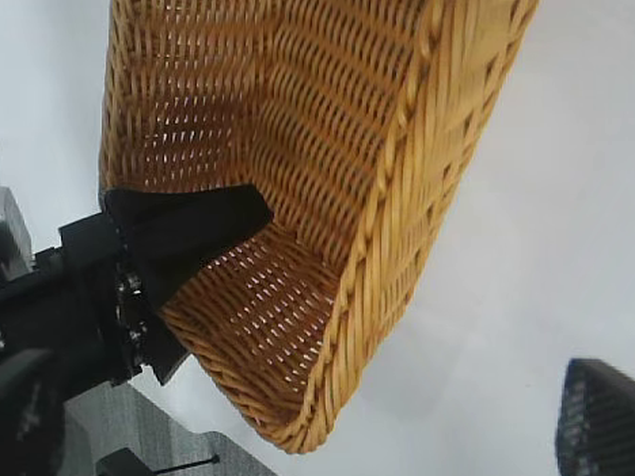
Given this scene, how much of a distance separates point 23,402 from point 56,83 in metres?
0.516

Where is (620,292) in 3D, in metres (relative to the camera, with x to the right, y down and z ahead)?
(0.113, 0.020, 0.263)

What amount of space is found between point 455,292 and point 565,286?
2.09 inches

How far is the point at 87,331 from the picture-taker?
0.297 metres

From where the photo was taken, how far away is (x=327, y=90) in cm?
34.2

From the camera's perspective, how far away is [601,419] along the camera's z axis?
0.354 feet

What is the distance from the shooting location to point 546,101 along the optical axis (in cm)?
26.8

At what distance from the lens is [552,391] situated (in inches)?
11.55

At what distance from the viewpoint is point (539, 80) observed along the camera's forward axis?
0.269 metres

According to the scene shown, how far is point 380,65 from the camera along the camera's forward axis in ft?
1.034

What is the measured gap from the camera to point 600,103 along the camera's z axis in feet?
0.833

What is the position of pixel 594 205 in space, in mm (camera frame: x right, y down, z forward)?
(104, -12, 263)

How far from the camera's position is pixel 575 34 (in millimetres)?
255

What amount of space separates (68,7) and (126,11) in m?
0.244

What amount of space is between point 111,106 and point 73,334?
11.3 cm

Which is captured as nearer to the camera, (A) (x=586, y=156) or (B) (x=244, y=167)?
(A) (x=586, y=156)

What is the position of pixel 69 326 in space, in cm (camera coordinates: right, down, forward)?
(-10.4, 3.7, 29.3)

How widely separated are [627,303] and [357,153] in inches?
5.41

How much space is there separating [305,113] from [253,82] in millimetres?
38

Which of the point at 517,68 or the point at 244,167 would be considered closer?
the point at 517,68
